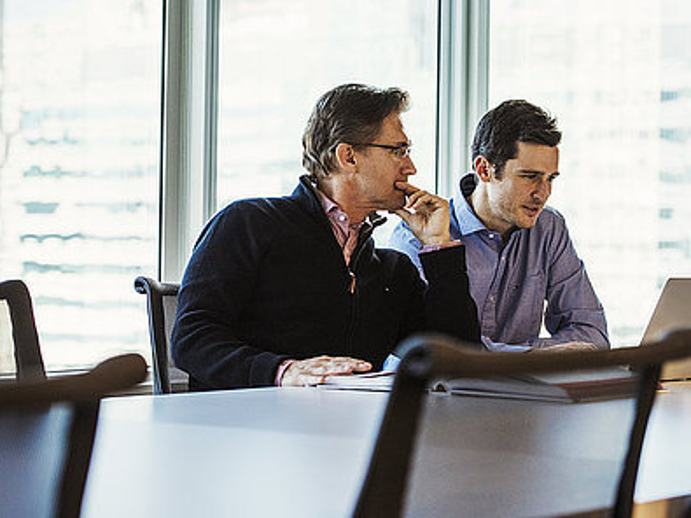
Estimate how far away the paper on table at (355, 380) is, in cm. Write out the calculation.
Edges: (318, 386), (393, 385)
Real size ~ 14.7 cm
Apparent size = sqrt((393 - 318)**2 + (386 - 385)**2) = 75 px
Focal length ~ 1270 px
Depth = focal length * real size / apparent size = 1270 * 14.7 / 75 = 248.9 cm
